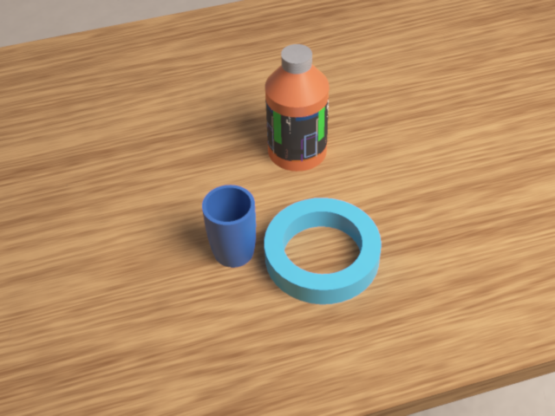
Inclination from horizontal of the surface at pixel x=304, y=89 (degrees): 53
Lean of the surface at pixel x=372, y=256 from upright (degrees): 89
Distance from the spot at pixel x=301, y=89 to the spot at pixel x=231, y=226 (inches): 6.3
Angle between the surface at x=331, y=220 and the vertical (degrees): 0
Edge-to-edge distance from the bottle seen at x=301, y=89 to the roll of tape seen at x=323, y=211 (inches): 2.4
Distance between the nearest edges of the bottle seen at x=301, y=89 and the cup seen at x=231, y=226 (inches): 3.8
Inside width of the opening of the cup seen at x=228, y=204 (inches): 1.6
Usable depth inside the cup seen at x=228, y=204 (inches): 2.5
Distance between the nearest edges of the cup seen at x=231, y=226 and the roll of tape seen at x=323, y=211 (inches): 0.3
